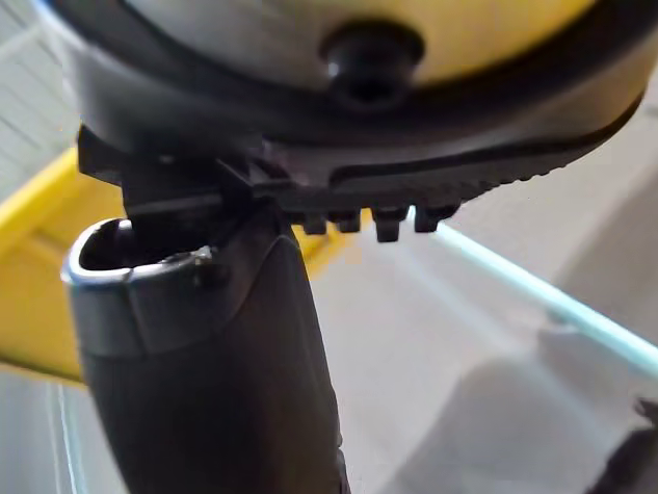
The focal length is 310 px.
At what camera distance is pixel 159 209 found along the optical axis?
0.07 meters

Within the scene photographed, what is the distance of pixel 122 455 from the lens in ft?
0.24

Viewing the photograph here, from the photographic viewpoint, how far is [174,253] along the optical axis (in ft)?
0.21

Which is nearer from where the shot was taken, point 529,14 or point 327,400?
point 529,14

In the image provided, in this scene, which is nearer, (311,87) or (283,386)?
(311,87)

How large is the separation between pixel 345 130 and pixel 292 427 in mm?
77

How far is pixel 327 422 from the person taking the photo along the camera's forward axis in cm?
9.9

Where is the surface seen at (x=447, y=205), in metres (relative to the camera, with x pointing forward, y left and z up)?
(0.102, -0.039, 0.014)

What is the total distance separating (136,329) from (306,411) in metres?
0.05

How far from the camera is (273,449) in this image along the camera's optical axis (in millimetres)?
80

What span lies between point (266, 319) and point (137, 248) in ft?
0.11

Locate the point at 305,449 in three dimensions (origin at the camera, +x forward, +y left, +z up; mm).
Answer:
(89, 7, -58)

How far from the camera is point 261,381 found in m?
0.08

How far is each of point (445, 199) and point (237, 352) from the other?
73 millimetres

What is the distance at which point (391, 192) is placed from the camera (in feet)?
0.29

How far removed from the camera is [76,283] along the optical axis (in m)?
0.06

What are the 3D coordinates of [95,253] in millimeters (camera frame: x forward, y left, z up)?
(70, 51, -1)

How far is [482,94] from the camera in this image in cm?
6.2

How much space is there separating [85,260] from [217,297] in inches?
1.30

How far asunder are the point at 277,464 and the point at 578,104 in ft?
0.35

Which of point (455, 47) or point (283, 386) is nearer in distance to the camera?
point (455, 47)
